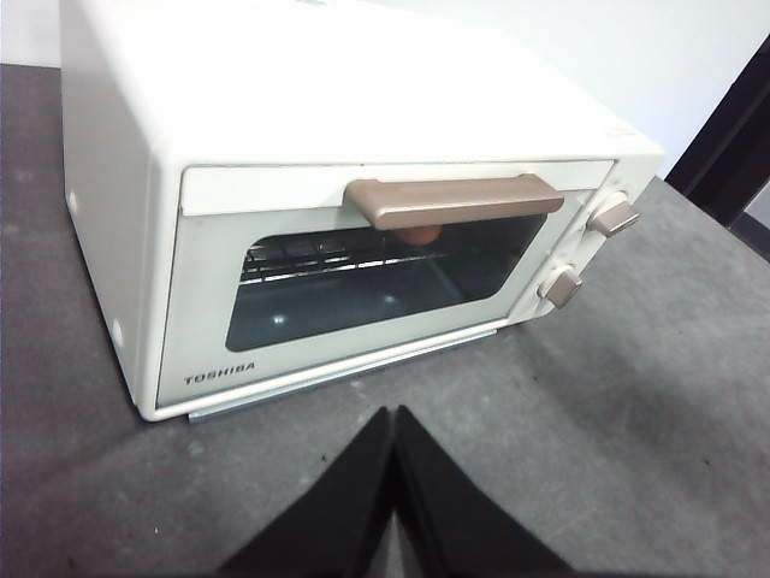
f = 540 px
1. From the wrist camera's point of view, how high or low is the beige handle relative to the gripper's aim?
up: 1.8 cm
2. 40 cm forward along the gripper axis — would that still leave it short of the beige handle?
no
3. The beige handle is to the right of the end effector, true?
yes
